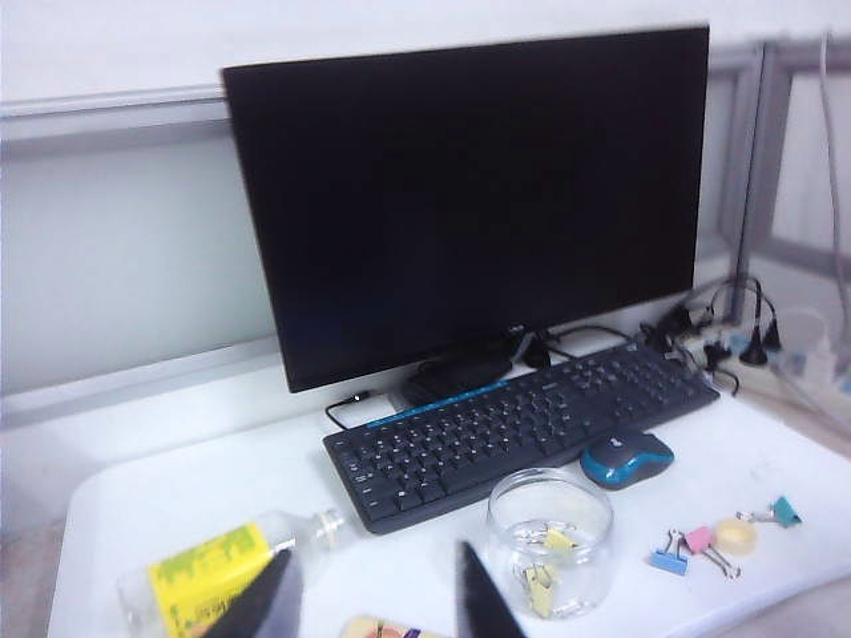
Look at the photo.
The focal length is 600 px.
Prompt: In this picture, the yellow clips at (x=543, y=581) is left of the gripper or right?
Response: Right

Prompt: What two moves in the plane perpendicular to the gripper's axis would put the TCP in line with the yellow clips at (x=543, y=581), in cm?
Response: 9.1 centimeters to the right, then 33.6 centimeters down

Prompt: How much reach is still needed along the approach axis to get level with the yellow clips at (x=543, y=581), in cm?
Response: Approx. 25.8 centimeters

